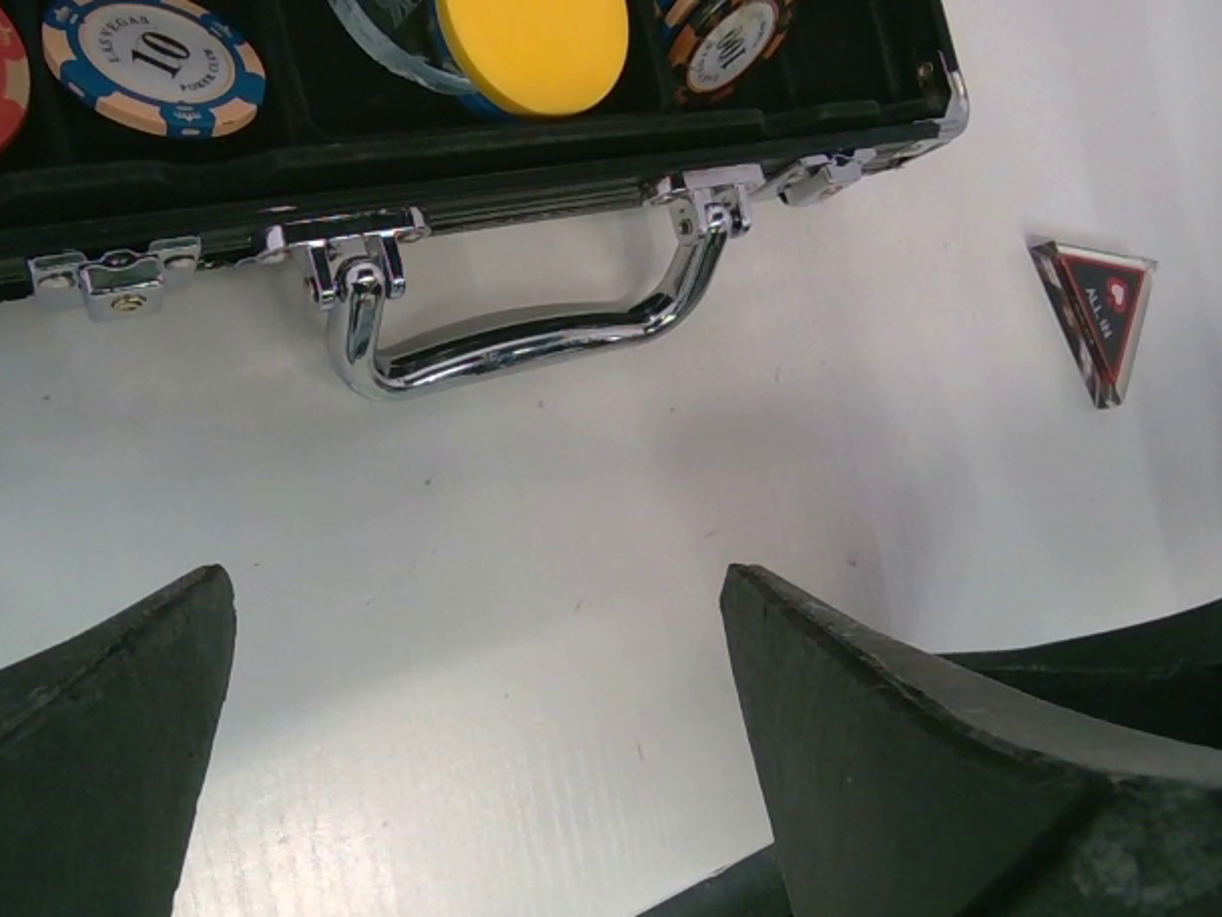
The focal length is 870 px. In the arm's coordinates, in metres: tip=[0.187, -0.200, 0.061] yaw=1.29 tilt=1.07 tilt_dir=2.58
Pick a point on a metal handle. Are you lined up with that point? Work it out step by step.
Metal handle: at (480, 350)
Where the gripper would land, going straight down: (370, 587)
Gap right in the image ≈ 0.022 m
Gap up in the image ≈ 0.055 m
Image right, in the arm's axes = (cos(yaw), sin(yaw)) = (cos(1.29), sin(1.29)) = (0.277, 0.961)
Image up, in the arm's axes = (-sin(yaw), cos(yaw)) = (-0.961, 0.277)
Move = gap right × image right + gap up × image up = 0.022 × (0.277, 0.961) + 0.055 × (-0.961, 0.277) = (-0.047, 0.036) m
Goal = tip + move = (0.187, -0.200) + (-0.047, 0.036) = (0.140, -0.164) m
Length of the move = √((-0.047)² + 0.036²) = 0.059 m
Lined up (within 0.02 m)? 0.059 ≥ 0.02, so no
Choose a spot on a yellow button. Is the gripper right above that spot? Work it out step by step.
Yellow button: at (538, 49)
Where the gripper would land, going straight down: (370, 587)
Gap right in the image ≈ 0.027 m
Gap up in the image ≈ 0.122 m
Image right, in the arm's axes = (cos(yaw), sin(yaw)) = (cos(1.29), sin(1.29)) = (0.277, 0.961)
Image up, in the arm's axes = (-sin(yaw), cos(yaw)) = (-0.961, 0.277)
Move = gap right × image right + gap up × image up = 0.027 × (0.277, 0.961) + 0.122 × (-0.961, 0.277) = (-0.110, 0.060) m
Goal = tip + move = (0.187, -0.200) + (-0.110, 0.060) = (0.077, -0.140) m
Length of the move = √((-0.110)² + 0.060²) = 0.125 m
Lined up (within 0.02 m)? 0.125 ≥ 0.02, so no
